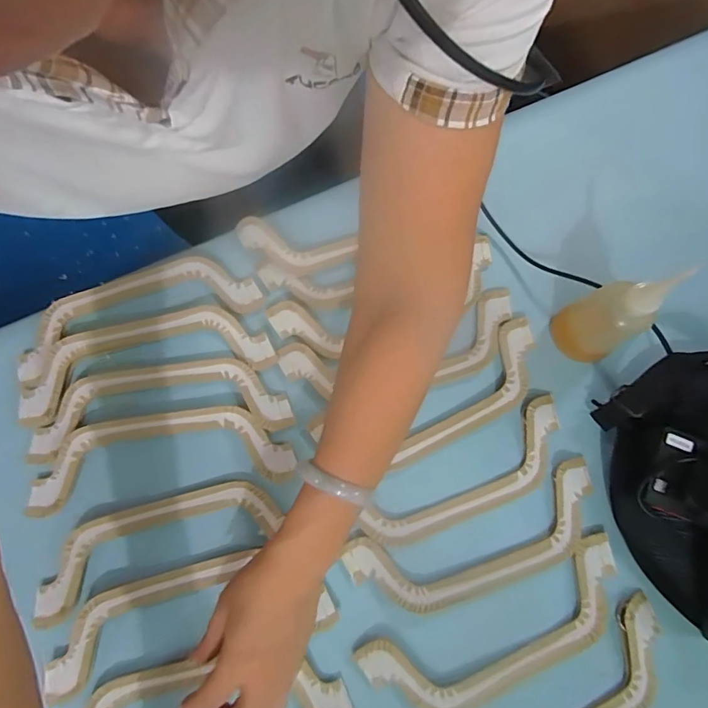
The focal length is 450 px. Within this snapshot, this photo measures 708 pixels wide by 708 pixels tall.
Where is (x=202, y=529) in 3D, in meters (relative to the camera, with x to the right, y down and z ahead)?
(-0.152, 0.175, 0.447)

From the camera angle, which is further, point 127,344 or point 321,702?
point 127,344

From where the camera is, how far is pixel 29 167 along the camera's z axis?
0.696 ft

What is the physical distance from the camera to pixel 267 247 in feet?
1.674

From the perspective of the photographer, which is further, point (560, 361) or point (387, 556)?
point (560, 361)

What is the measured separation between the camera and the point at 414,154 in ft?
0.821

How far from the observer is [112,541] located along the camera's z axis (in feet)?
1.464

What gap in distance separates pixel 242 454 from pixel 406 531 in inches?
7.22

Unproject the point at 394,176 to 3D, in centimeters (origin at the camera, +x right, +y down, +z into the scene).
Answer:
(2.4, -10.6, 26.4)

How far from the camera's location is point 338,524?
323mm

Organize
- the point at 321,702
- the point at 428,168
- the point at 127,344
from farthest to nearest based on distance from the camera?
the point at 127,344 → the point at 321,702 → the point at 428,168

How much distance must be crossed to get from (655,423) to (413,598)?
0.955 ft

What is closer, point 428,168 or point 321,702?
point 428,168

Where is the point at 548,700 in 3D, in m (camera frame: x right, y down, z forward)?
(0.180, 0.321, 0.418)

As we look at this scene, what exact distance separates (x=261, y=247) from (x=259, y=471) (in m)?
0.249

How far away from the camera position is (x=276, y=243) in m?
0.510

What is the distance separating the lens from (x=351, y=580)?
434mm

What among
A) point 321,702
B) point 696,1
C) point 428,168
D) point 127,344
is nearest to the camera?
point 428,168

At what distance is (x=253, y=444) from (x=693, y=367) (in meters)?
0.468

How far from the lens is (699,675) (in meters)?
0.432

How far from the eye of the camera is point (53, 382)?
468 mm

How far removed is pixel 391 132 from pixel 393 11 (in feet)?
0.248

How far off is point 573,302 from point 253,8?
435mm
